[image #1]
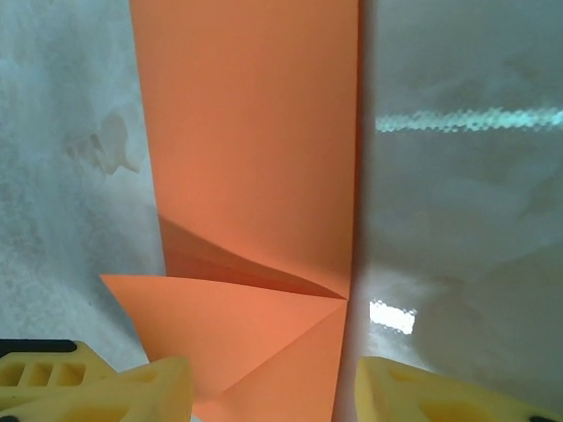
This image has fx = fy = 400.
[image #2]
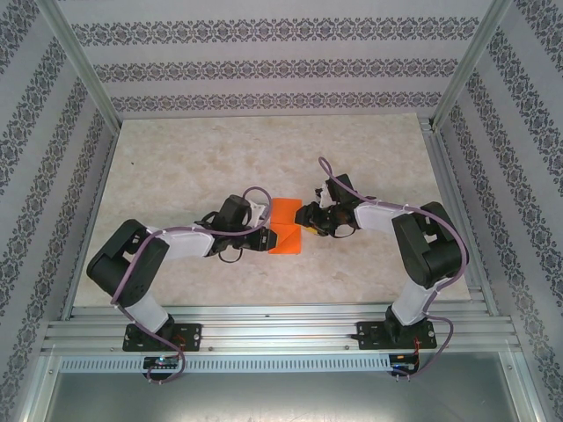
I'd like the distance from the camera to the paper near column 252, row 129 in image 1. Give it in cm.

I'd say 11.9 centimetres.

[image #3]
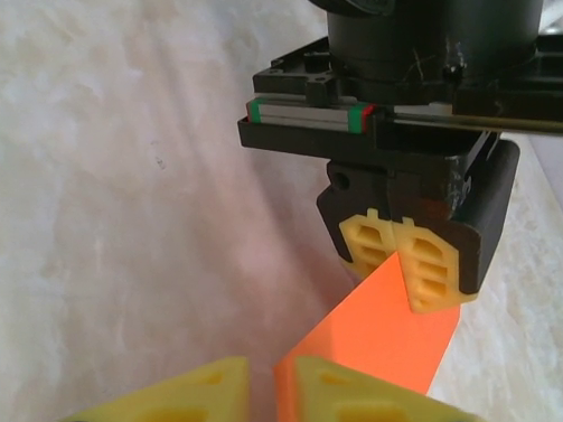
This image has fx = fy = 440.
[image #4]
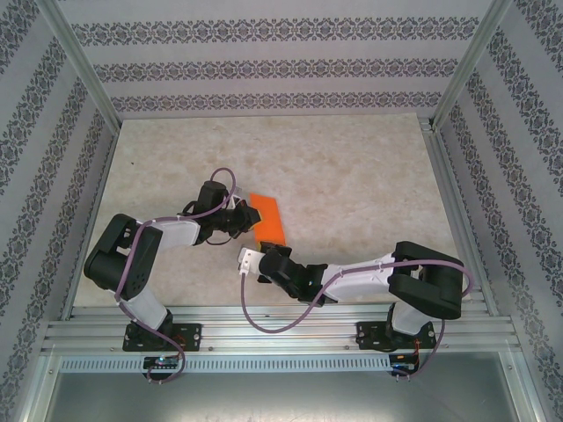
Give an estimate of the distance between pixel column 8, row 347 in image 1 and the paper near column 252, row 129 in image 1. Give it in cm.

Approximately 14.3 centimetres.

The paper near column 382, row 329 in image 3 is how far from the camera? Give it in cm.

About 13.2 centimetres from the camera.

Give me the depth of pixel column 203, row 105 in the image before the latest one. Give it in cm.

It's about 21.6 centimetres away.

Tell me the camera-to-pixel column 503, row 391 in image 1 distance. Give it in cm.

8.5 centimetres.

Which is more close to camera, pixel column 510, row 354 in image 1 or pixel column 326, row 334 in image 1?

Pixel column 510, row 354 in image 1 is the nearer one.

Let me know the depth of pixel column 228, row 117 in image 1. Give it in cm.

Close to 12.5 centimetres.

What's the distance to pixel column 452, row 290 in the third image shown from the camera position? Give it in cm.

The camera is 13.0 centimetres from pixel column 452, row 290 in the third image shown.

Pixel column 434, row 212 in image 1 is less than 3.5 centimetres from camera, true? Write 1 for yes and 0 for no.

0

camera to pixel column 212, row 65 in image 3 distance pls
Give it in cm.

22.9 centimetres or so.

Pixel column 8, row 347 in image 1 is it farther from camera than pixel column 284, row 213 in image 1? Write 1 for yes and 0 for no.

1

